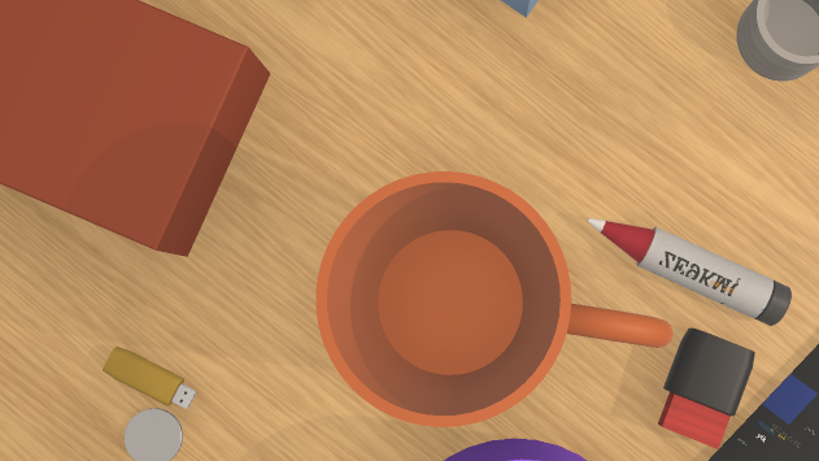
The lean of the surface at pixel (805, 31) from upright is 90 deg.
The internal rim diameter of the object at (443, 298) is 7.0 cm.
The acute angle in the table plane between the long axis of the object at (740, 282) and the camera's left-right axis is 25 deg.
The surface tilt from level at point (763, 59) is 89 deg.
